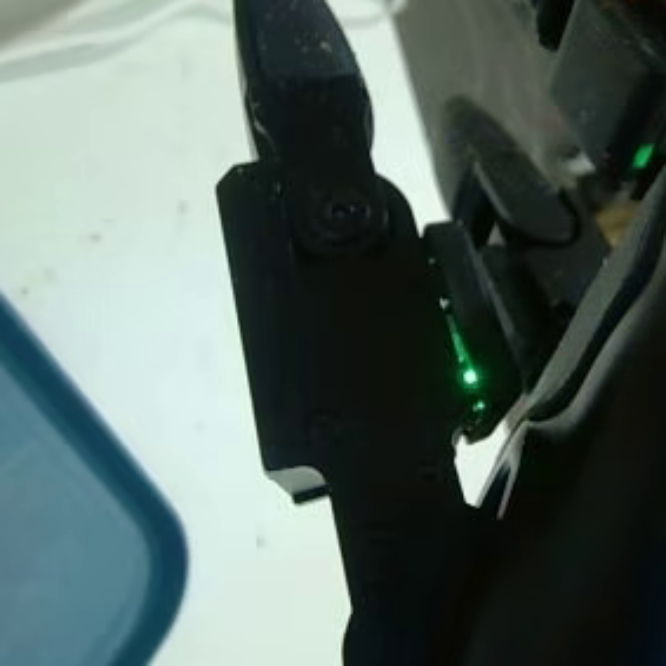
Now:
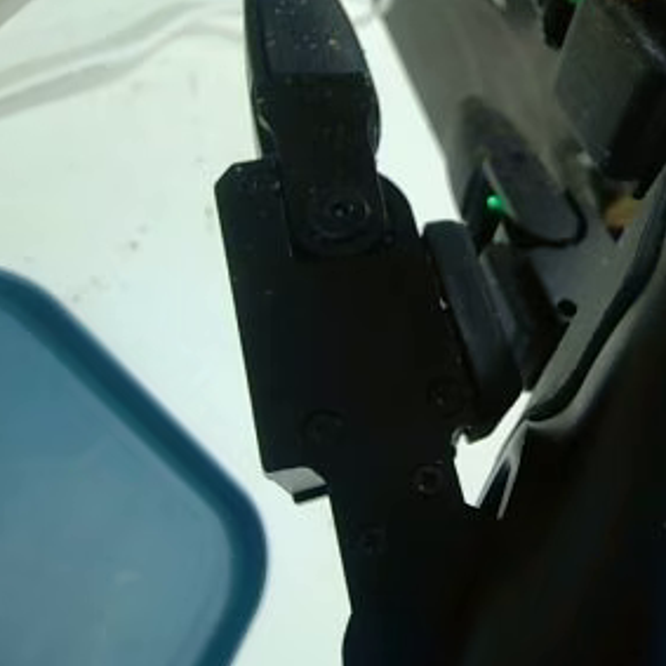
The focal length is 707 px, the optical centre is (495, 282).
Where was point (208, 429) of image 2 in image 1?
[138, 435]
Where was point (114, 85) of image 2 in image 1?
[99, 65]
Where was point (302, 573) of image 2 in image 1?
[222, 590]
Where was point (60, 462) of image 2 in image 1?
out of view
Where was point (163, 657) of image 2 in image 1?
out of view
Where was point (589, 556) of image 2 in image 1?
on the gripper
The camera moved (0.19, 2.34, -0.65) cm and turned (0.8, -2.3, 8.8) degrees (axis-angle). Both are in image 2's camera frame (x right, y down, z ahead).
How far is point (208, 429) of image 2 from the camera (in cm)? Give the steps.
Same point in image 1: (138, 435)
Lens distortion: small
With the camera's turn undone = (138, 435) rotated by (-0.8, 2.3, -8.8) degrees = (199, 492)
Disparity in y = 492 − 429 = 63 px
Pixels from centre = 492 − 282 = 210 px
Depth = (focal length × move down − pixels from centre × move ahead) / disparity = (707 × 2.34 − 210 × (-0.65)) / 63 = (1654.38 − (-136.5)) / 63 = 1790.88 / 63 = 28.4 cm
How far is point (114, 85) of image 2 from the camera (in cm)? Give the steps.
Same point in image 1: (99, 65)
Lens distortion: small
With the camera's turn undone = (99, 65) rotated by (-0.8, 2.3, -8.8) degrees = (110, 140)
Disparity in y = 140 − 85 = 55 px
Pixels from centre = 140 − 282 = -142 px
Depth = (focal length × move down − pixels from centre × move ahead) / disparity = (707 × 2.34 − (-142) × (-0.65)) / 55 = (1654.38 − 92.3) / 55 = 1562.08 / 55 = 28.4 cm
